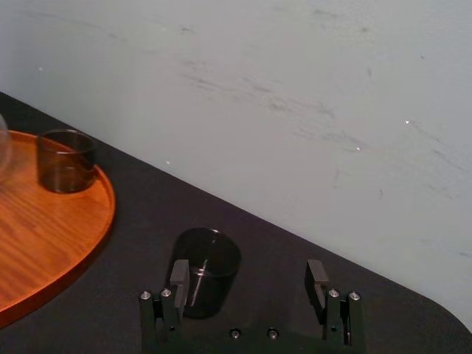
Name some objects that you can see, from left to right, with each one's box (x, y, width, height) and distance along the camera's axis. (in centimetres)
round wooden tray: [0, 131, 115, 196], 29.9 cm
dark glass cup: [36, 130, 60, 63], 34.7 cm
dark glass cup: [167, 228, 74, 91], 32.2 cm

